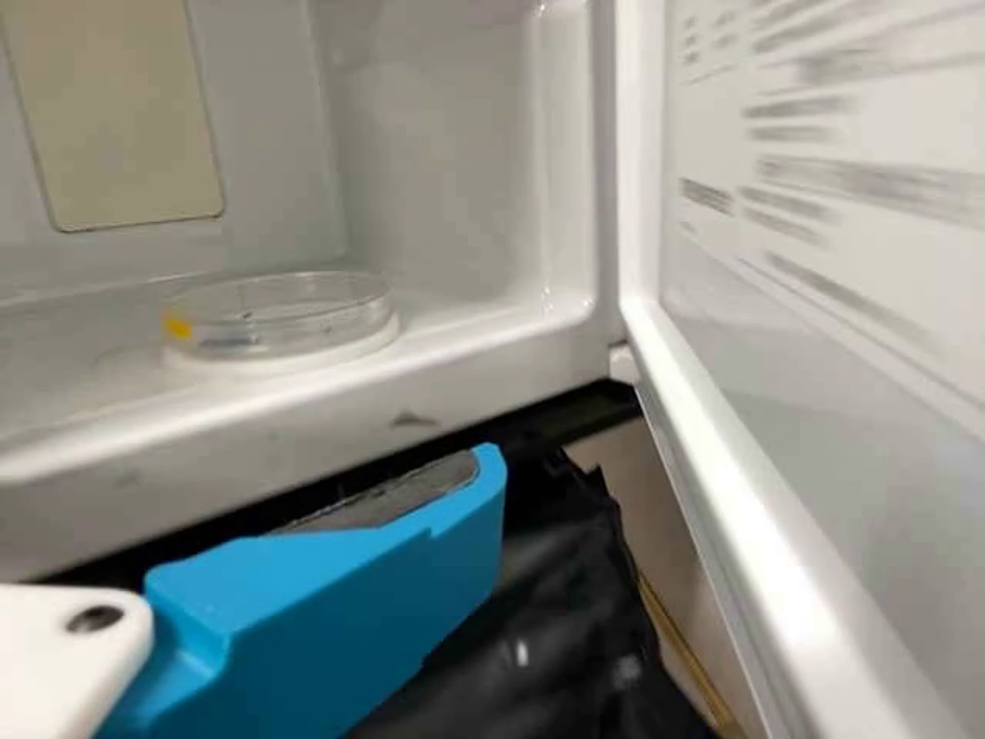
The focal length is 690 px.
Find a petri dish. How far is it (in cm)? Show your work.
Position in the image: (299, 319)
Opposite edges: (166, 337), (391, 307)
Apparent size = √((391 − 166)² + (337 − 307)²) = 227 px
True size ≈ 9.1 cm
Depth = focal length × true size ÷ apparent size = 690 × 9.1 ÷ 227 = 27.7 cm
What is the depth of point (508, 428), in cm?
30.3
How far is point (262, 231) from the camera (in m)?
0.497
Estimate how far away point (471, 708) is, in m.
0.223
